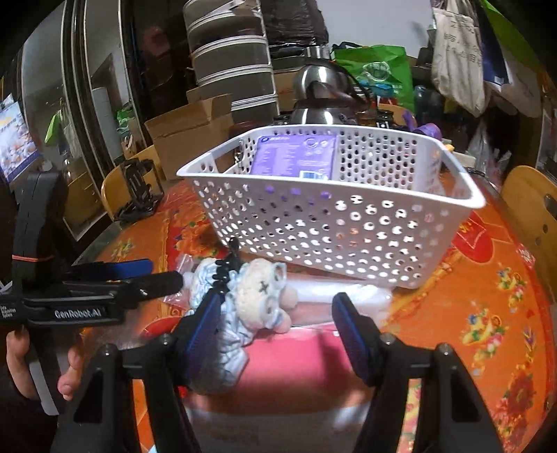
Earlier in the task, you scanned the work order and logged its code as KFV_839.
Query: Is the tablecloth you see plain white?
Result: No, the tablecloth is orange with a floral pattern.
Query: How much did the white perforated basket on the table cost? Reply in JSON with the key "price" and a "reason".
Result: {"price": null, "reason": "The photo does not show what the basket cost, so I can't tell."}
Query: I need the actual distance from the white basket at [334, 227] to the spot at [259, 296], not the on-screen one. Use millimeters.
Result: Roughly 80 mm in a straight line.
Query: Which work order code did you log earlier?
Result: KFV_839
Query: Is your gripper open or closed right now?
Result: My gripper is open, with its two black jaws spread apart.
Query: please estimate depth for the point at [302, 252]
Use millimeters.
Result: The camera is 210 mm from the point at [302, 252].
